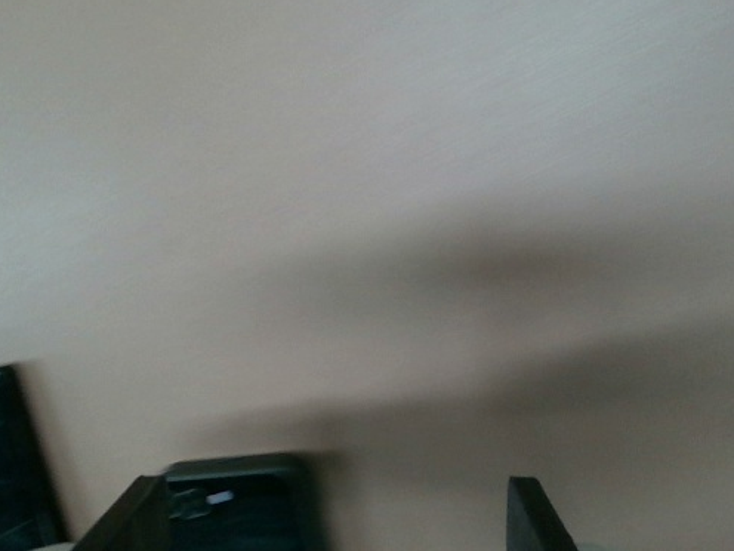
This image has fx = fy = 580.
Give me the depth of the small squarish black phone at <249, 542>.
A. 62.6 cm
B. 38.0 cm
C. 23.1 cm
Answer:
C
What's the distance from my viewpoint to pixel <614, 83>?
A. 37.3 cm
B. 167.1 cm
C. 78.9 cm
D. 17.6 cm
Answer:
D
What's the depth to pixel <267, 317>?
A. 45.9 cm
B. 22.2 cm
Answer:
B
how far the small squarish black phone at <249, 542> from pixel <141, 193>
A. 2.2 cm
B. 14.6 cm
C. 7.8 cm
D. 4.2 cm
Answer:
B
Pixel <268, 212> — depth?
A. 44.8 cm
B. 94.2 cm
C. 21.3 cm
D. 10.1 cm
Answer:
C
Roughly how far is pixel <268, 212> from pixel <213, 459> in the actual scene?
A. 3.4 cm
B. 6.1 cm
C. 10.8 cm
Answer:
C
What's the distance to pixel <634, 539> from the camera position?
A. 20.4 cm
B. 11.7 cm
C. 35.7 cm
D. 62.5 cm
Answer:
A
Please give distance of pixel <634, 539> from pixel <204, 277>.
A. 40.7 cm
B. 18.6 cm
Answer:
B
